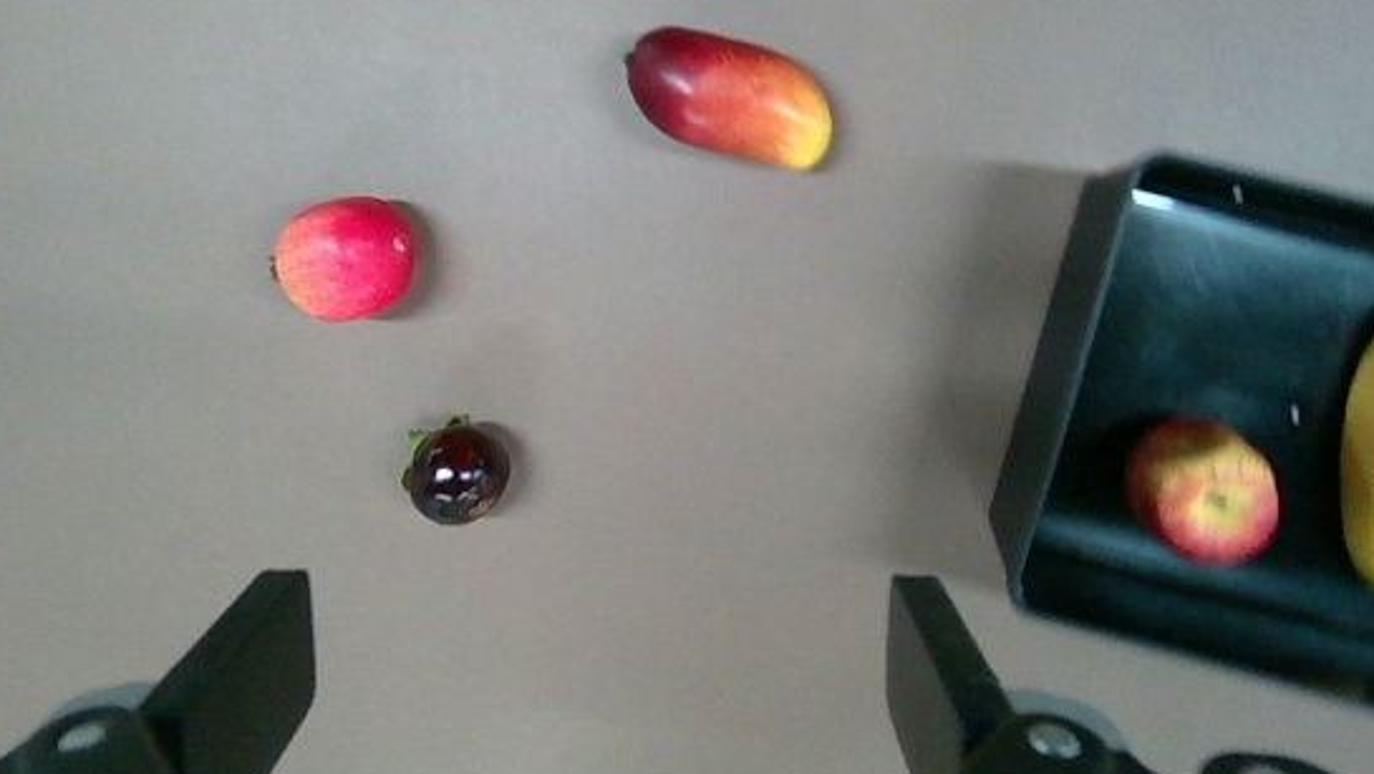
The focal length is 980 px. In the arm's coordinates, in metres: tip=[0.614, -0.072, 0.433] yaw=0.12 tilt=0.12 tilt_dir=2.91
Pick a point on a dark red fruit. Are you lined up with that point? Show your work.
Dark red fruit: pixel (460, 470)
Where the gripper would land: (729, 323)
Error right in the image ≈ -0.159 m
Error up in the image ≈ -0.081 m
Image right, in the arm's axes = (cos(yaw), sin(yaw)) = (cos(0.12), sin(0.12)) = (0.993, 0.120)
Image up, in the arm's axes = (-sin(yaw), cos(yaw)) = (-0.120, 0.993)
Move = error right · image right + error up · image up = -0.159 · (0.993, 0.120) + (-0.081) · (-0.120, 0.993) = (-0.148, -0.100) m
Target = tip + move = (0.614, -0.072) + (-0.148, -0.100) = (0.466, -0.172) m
Length of the move = √((-0.148)² + (-0.100)²) = 0.179 m
Lined up (within 0.02 m)? 0.179 ≥ 0.02, so no
